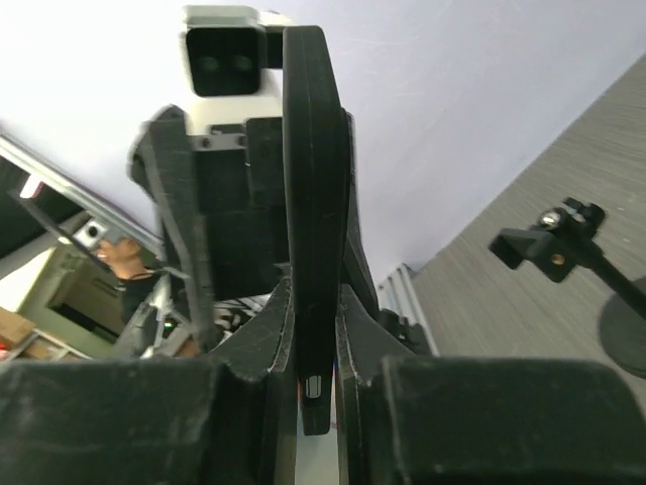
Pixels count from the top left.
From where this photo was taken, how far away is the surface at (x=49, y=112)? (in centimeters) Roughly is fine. ~73 cm
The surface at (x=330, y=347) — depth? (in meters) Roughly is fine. ~0.11 m
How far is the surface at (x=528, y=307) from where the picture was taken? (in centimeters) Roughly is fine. ~53 cm
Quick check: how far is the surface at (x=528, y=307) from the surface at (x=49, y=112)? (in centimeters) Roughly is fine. ~88 cm
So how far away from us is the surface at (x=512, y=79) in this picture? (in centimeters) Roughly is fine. ~72 cm
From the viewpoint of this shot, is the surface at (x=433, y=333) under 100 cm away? yes
